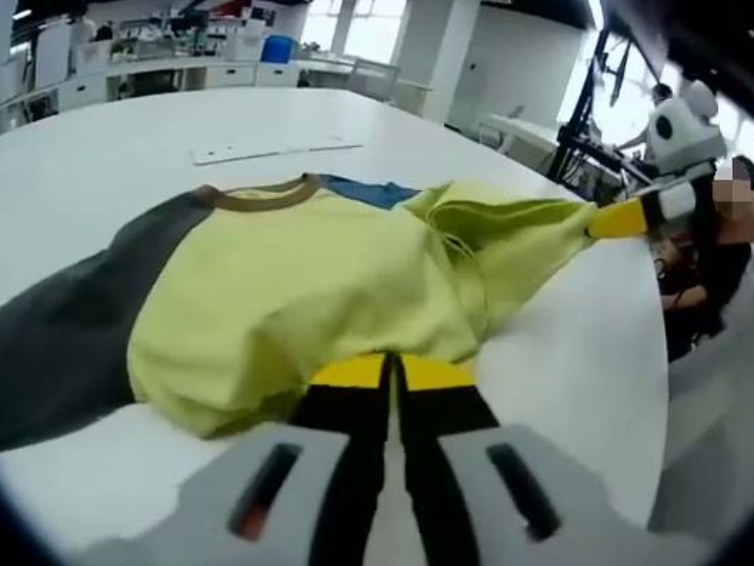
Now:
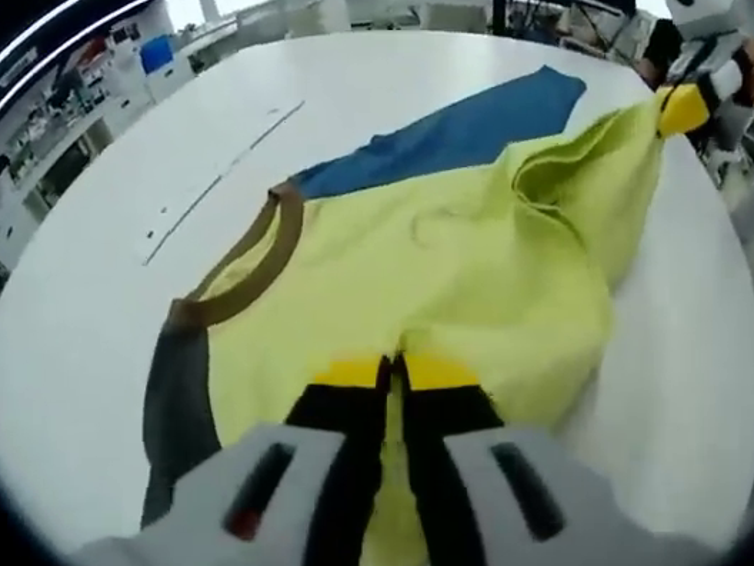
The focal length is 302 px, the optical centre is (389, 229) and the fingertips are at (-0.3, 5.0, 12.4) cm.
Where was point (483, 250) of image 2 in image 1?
[397, 252]
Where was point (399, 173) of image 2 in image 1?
[390, 205]
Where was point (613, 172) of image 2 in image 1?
[525, 239]
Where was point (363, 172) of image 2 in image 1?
[370, 194]
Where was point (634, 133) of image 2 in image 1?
[563, 221]
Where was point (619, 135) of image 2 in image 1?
[547, 218]
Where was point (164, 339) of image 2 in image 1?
[185, 196]
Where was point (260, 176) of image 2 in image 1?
[304, 166]
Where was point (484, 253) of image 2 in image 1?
[397, 254]
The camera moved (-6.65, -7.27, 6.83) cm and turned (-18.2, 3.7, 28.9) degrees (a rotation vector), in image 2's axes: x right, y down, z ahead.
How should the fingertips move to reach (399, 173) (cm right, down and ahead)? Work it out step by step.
Same point in image 1: (390, 205)
Lens distortion: small
Without the rotation = (390, 205) rotated by (18.2, -3.7, -28.9) degrees = (333, 114)
Disparity in x = 333 - 399 = -66 px
Pixels from centre = 333 - 389 = -56 px
Depth = (focal length × move right - pixels from centre × move ahead) / disparity = (302 × (-6.65) - (-56) × 6.83) / (-66) = (-2008.3 - (-382.48)) / (-66) = -1625.82 / (-66) = 24.6 cm
Right of the camera = (x - centre x) × depth / focal length = (399 - 389) × 24.6 / 302 = 0.8 cm
Down from the camera = (y - centre y) × depth / focal length = (173 - 229) × 24.6 / 302 = -4.6 cm
From the fingertips = (right, down, depth) - fingertips = (0.8, -4.6, 24.6) - (-0.3, 5.0, 12.4) = (1.1, -9.6, 12.2) cm
Would the fingertips close on that exact spot? no
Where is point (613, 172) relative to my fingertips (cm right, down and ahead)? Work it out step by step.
Same point in image 1: (525, 239)
Lens distortion: too large to triangulate
Estimated depth ≈ 14.6 cm
Right of the camera ≈ 13.8 cm
Down from the camera ≈ -3.5 cm
From the fingertips = (right, down, depth) - fingertips = (13.8, -3.5, 14.6) - (-0.3, 5.0, 12.4) = (14.1, -8.5, 2.2) cm
Would the fingertips close on that exact spot? no
